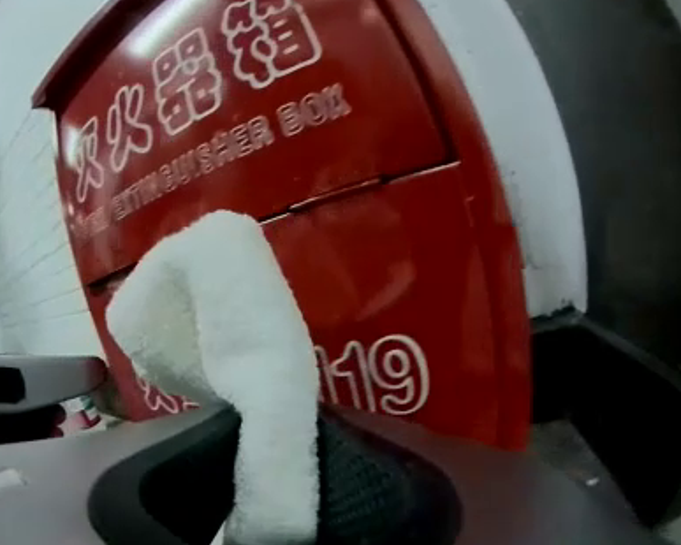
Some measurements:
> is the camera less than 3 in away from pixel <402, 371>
nope
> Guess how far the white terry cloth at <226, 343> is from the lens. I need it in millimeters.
85
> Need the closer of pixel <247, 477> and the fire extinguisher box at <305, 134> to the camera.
pixel <247, 477>
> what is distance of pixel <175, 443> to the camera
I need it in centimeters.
5.7
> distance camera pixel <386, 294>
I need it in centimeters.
13.7
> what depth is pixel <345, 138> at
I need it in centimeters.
12.6
